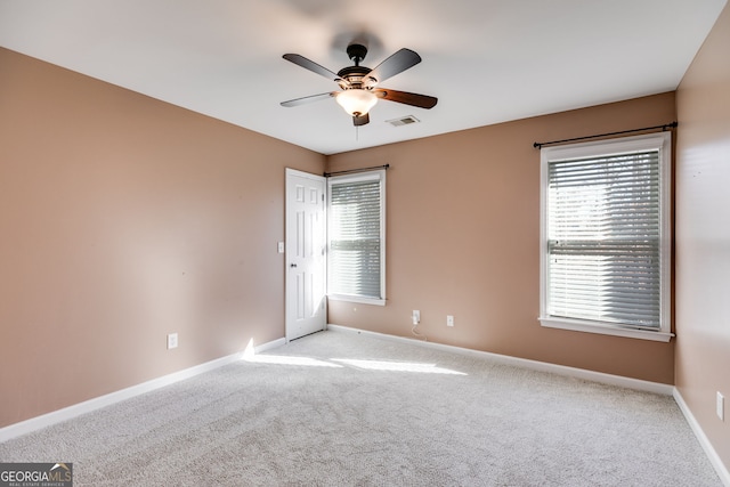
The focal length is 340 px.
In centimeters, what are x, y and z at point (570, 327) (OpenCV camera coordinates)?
(196, 80, 324)

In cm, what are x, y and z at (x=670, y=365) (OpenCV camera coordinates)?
(254, 102, 284)

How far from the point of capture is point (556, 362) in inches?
131

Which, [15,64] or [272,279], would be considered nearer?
[15,64]

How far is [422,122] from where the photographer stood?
362 cm

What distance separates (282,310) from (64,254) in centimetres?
226

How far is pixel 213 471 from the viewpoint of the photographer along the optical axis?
1916mm

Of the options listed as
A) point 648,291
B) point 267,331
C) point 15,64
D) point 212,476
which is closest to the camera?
point 212,476

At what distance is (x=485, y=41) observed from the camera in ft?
7.04

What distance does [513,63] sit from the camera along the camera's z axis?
2404 mm

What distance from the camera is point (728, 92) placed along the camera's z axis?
1827 millimetres

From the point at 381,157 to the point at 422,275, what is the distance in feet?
5.30

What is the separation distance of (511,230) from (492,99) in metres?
1.32

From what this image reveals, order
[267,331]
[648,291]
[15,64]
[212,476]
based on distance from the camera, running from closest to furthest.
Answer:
[212,476]
[15,64]
[648,291]
[267,331]

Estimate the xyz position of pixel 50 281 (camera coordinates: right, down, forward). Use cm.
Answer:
(-221, 26, 239)

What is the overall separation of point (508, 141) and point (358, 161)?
6.33 ft

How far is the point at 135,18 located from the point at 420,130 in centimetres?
276

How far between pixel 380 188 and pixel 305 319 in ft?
6.61

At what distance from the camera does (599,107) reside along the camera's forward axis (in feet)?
10.2

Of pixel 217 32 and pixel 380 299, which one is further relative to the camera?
pixel 380 299

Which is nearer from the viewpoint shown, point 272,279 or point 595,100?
point 595,100

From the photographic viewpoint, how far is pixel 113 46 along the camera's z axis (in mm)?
2195

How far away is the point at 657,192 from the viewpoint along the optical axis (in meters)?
2.86
